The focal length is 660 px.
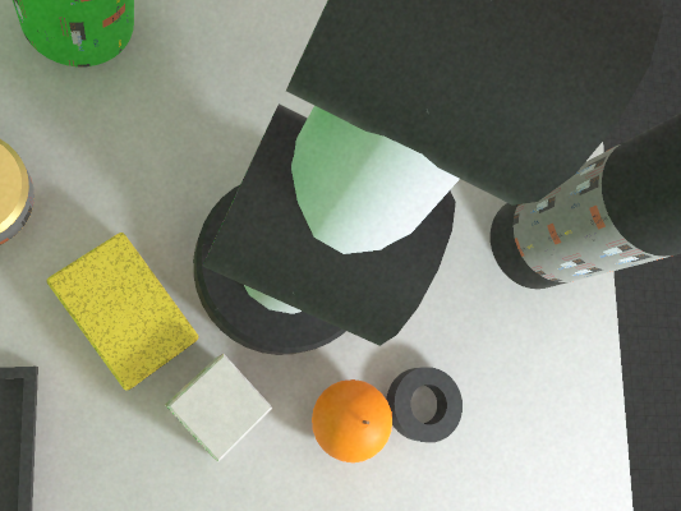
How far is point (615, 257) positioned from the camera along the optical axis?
1.598 ft

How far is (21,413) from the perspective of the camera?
467 millimetres

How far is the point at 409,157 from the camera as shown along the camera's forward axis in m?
0.299

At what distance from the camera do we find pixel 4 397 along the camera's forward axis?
466 millimetres

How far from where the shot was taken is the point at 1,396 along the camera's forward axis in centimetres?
46.5

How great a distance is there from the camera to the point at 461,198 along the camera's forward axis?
609mm

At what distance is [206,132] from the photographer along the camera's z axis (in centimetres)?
55.1

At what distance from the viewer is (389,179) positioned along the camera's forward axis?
0.312 m
